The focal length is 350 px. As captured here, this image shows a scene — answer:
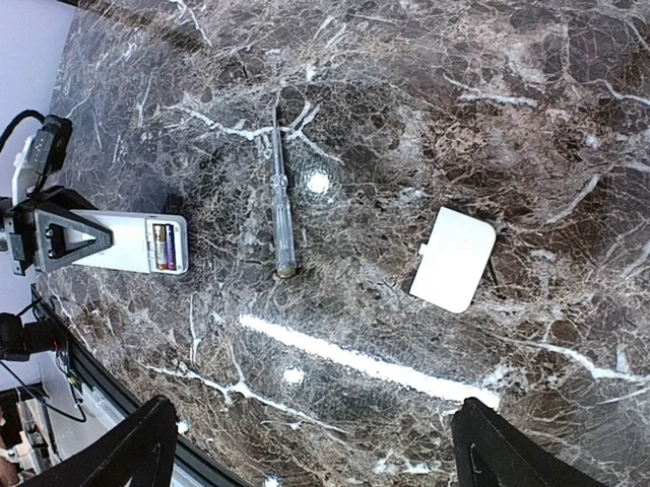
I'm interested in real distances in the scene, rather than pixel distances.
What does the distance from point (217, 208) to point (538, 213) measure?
24.3 cm

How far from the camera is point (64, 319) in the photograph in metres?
0.522

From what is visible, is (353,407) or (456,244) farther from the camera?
(353,407)

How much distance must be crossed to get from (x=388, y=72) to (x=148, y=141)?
0.892 ft

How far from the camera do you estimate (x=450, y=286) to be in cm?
18.6

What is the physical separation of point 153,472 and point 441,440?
0.621 feet

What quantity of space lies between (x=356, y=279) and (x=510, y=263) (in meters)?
0.098

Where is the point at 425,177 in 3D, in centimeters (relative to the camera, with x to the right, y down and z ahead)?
(6.6, -4.1, 20.1)

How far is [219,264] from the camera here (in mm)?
291

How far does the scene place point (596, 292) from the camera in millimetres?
150

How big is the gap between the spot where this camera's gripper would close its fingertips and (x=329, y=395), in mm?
158

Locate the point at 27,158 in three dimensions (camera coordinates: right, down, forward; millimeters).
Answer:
(-262, -78, 236)

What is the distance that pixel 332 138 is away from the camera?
232mm

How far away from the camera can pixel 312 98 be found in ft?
0.786

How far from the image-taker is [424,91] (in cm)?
19.8

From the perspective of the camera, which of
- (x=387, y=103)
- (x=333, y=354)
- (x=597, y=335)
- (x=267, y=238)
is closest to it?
(x=597, y=335)

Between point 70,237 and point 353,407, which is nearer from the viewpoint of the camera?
point 353,407

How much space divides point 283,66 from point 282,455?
0.326 meters

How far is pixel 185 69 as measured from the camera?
0.315 meters

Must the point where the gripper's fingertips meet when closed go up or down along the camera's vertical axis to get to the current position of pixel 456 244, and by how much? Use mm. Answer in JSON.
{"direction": "up", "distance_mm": 52}

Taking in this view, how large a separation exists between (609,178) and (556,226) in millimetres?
45

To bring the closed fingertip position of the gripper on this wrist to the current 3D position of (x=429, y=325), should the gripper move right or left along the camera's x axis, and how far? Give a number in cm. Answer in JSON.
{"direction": "right", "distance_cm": 6.9}

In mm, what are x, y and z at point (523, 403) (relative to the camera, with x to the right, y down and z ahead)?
(127, 97, 171)

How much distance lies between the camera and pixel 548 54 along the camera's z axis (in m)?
0.155

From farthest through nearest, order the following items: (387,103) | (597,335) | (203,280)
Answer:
1. (203,280)
2. (387,103)
3. (597,335)

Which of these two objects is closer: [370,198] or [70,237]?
[370,198]

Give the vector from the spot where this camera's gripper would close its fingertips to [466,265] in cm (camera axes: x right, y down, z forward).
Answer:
(8.4, -4.0, 8.8)
